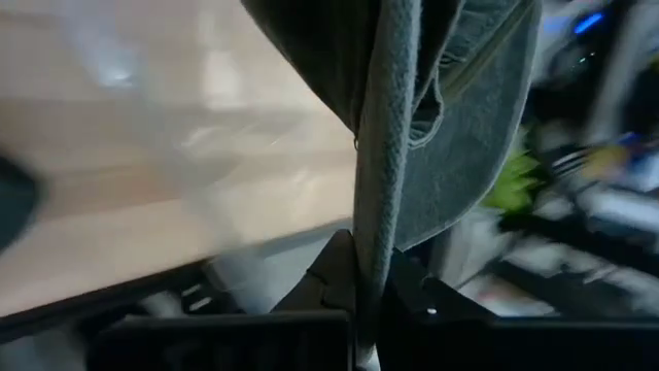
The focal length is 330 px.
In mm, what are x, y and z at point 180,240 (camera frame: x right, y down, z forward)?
(-140, 48, 307)

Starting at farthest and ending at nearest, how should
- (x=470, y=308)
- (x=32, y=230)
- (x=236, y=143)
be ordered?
1. (x=236, y=143)
2. (x=32, y=230)
3. (x=470, y=308)

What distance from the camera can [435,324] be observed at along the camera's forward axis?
53mm

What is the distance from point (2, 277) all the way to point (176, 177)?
12.9 cm

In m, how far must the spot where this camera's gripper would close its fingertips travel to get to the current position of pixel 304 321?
0.07

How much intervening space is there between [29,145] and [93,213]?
0.06m

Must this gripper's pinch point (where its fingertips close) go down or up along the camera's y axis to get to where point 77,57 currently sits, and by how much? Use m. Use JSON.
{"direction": "up", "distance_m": 0.105}

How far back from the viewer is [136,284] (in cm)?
29.0

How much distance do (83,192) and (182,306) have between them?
0.466ft

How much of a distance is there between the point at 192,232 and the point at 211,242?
0.082 ft

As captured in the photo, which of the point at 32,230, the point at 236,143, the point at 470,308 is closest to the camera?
the point at 470,308

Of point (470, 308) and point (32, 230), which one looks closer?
point (470, 308)

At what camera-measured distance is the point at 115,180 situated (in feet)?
0.83

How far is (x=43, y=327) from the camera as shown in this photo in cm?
25.0

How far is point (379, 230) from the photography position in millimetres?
75

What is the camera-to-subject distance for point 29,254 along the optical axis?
0.754ft

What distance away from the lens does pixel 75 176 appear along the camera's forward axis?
0.769 feet

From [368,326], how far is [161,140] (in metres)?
0.25

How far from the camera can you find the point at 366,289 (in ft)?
0.26

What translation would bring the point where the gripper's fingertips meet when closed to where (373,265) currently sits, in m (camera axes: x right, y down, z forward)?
(-0.001, -0.001, -0.032)

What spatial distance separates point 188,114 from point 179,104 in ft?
0.04

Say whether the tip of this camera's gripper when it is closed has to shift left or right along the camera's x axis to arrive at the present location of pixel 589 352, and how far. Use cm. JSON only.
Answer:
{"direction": "right", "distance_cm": 1.9}

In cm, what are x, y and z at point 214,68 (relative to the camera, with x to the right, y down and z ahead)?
(-10.0, -10.2, 28.3)

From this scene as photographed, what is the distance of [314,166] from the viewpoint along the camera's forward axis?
39.4cm

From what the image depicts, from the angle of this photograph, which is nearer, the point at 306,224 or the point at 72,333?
the point at 72,333

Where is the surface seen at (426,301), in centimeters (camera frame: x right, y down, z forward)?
(1.8, 2.1, 6.3)
